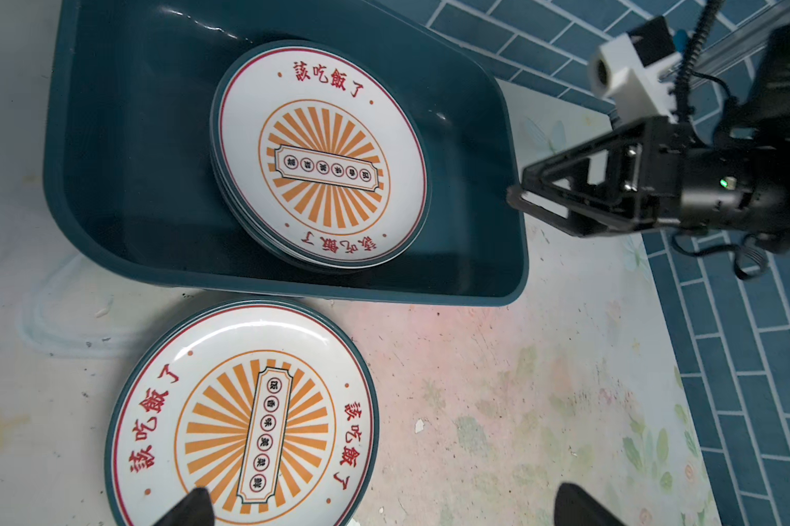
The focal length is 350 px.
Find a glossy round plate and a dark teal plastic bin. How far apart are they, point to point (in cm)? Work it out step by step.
Glossy round plate: pixel (245, 414), depth ≈ 25.8 cm
Dark teal plastic bin: pixel (159, 21), depth ≈ 27.0 cm
Offset in the image plane ≈ 29.0 cm
Depth offset = 27.0 - 25.8 = 1.2 cm
Distance = sqrt(offset in the image plane^2 + depth offset^2) = sqrt(29.0^2 + 1.2^2) = 29.0 cm
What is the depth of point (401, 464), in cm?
31.4
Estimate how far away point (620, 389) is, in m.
0.50
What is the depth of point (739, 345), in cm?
58.6
